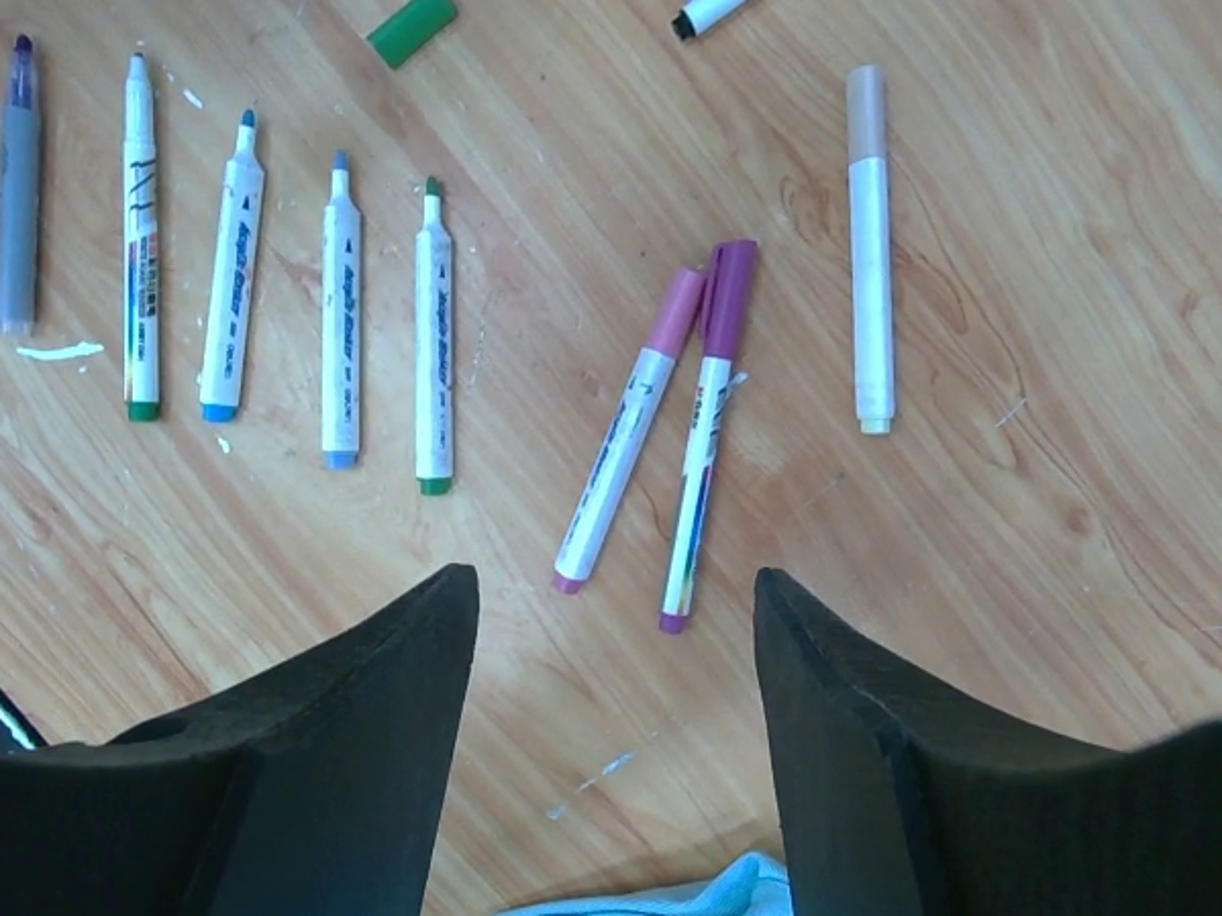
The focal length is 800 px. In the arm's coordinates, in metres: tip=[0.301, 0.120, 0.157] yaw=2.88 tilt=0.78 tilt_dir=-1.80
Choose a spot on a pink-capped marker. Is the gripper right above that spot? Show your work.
Pink-capped marker: at (704, 429)
Spot straight below the gripper: (640, 504)
Gap right in the image: about 0.023 m
Gap up in the image: about 0.028 m
Image right, in the arm's axes = (cos(yaw), sin(yaw)) = (cos(2.88), sin(2.88)) = (-0.966, 0.259)
Image up, in the arm's axes = (-sin(yaw), cos(yaw)) = (-0.259, -0.966)
Move = gap right * image right + gap up * image up = 0.023 * (-0.966, 0.259) + 0.028 * (-0.259, -0.966) = (-0.029, -0.021) m
Goal = tip + move = (0.301, 0.120) + (-0.029, -0.021) = (0.272, 0.099) m
Distance to move = sqrt((-0.029)^2 + (-0.021)^2) = 0.036 m
Lined up (within 0.02 m)? 0.036 >= 0.02, so no
